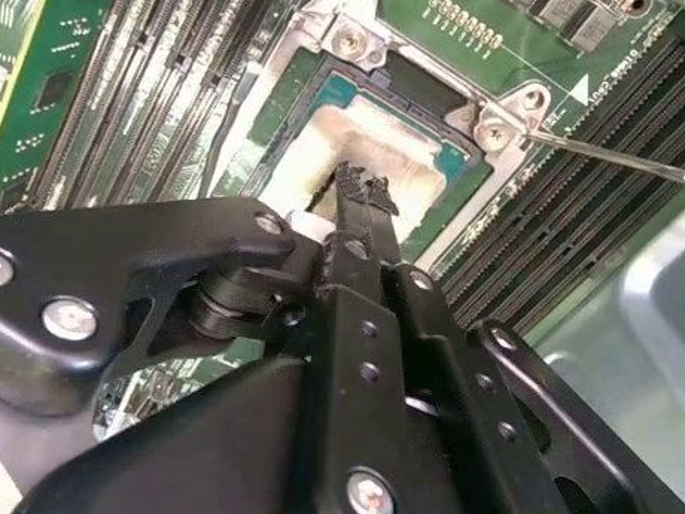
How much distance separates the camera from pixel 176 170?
0.545ft

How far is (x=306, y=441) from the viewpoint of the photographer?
0.229ft

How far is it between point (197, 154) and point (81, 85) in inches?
1.36

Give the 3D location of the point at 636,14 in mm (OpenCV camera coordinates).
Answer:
(73, -60, 148)

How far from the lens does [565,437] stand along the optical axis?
104 mm

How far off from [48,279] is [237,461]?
3.2cm

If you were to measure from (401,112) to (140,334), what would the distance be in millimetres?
95

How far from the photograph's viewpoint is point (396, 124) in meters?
0.157

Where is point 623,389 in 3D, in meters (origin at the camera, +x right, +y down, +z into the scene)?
(0.081, 0.038, 0.175)

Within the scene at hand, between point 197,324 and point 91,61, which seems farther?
point 91,61

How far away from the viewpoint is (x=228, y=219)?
10.6cm

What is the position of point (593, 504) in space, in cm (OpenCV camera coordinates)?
(4.1, 4.1, 9.9)

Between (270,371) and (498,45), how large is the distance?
0.110 metres

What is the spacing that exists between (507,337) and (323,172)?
6.9 centimetres

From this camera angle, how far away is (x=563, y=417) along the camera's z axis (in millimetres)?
106

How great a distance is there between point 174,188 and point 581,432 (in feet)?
0.400

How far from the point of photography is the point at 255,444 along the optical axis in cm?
7.0

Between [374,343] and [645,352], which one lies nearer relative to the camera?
[374,343]

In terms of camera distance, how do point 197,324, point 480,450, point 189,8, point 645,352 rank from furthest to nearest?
point 645,352, point 189,8, point 197,324, point 480,450

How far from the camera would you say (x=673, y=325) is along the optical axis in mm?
172

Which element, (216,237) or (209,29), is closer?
(216,237)

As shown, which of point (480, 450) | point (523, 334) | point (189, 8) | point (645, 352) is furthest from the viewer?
point (523, 334)

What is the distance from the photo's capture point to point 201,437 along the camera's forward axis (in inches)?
2.61
